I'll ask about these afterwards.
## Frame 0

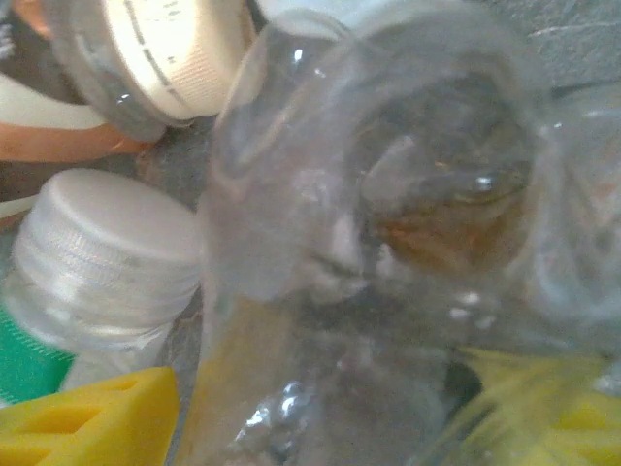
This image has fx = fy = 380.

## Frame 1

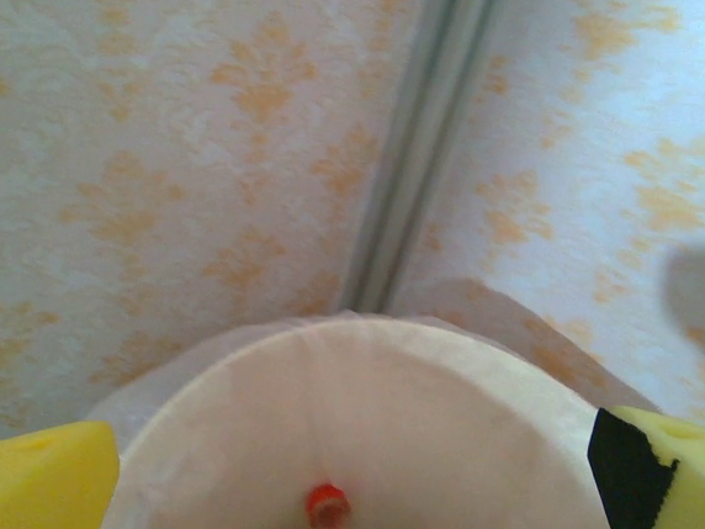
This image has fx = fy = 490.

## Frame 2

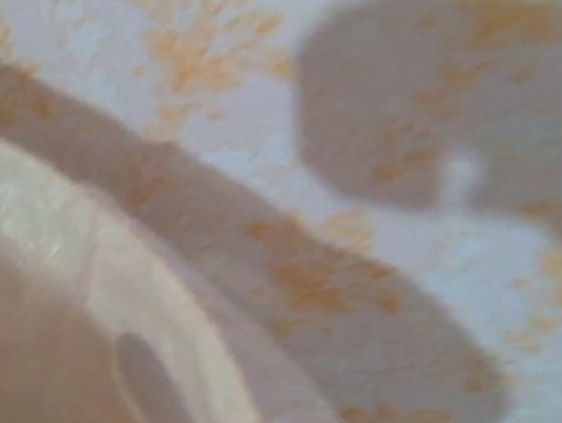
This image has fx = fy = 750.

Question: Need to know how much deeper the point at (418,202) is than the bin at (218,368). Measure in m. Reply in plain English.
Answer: Relative to the camera, the point at (418,202) is deeper than the bin at (218,368) by 0.040 meters.

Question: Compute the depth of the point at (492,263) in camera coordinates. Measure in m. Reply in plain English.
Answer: The distance between the lens and the point at (492,263) is 0.248 meters.

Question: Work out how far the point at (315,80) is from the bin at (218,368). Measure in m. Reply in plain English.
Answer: The bin at (218,368) lies at a distance from the point at (315,80) of about 0.091 meters.

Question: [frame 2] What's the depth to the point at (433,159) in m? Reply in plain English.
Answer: The range from the camera to the point at (433,159) is 0.233 meters.

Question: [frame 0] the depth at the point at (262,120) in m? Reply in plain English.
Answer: Along the camera's viewing axis, the point at (262,120) is 0.099 meters out.

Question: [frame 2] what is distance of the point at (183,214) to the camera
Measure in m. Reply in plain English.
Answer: Relative to the camera, the point at (183,214) sits at a depth of 0.275 meters.

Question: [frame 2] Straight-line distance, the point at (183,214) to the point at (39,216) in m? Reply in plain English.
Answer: A straight line from the point at (183,214) to the point at (39,216) would be 0.064 meters long.

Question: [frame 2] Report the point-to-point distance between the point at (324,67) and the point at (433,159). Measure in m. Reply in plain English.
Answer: The Euclidean distance from the point at (324,67) to the point at (433,159) measures 0.044 meters.

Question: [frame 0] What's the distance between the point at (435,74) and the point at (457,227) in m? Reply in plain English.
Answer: distance from the point at (435,74) to the point at (457,227) is roughly 0.035 meters

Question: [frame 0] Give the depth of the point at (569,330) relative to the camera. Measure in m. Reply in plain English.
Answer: Along the camera's viewing axis, the point at (569,330) is 0.086 meters out.

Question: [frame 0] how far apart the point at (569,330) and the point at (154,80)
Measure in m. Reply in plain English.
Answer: Measured in 3D, the distance from the point at (569,330) to the point at (154,80) is 0.103 meters.

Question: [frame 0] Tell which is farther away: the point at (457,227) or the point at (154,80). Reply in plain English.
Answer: Of the point at (457,227) and the point at (154,80), the more remote from the camera is the point at (457,227).

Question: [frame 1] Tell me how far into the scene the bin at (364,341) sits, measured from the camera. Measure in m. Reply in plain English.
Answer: Measured from the camera, the bin at (364,341) is 0.268 meters away.

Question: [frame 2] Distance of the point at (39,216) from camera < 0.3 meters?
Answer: yes

